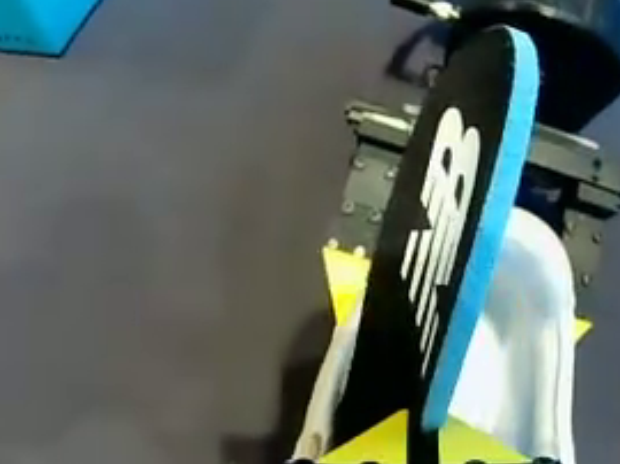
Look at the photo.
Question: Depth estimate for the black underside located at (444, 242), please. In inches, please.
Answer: ~3.9 inches.

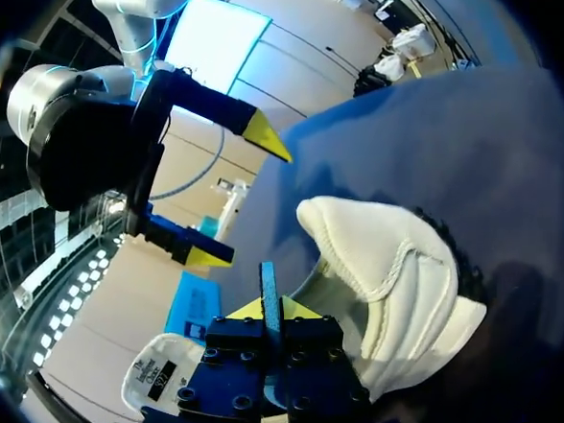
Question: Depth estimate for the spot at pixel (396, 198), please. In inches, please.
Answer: ~7.3 inches.

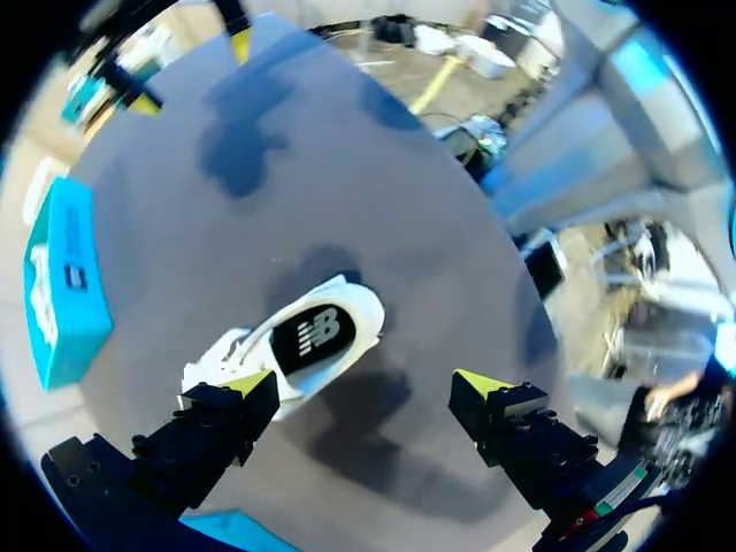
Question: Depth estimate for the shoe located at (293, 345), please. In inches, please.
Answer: ~9.6 inches.

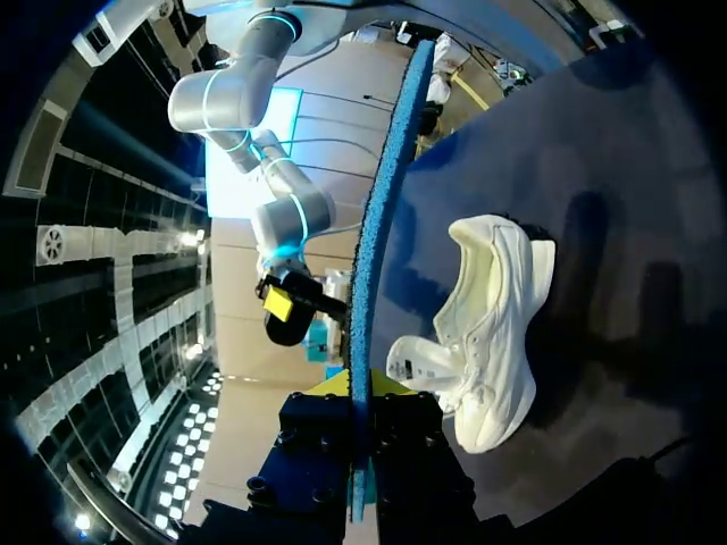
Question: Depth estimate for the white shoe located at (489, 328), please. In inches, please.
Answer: ~7.5 inches.

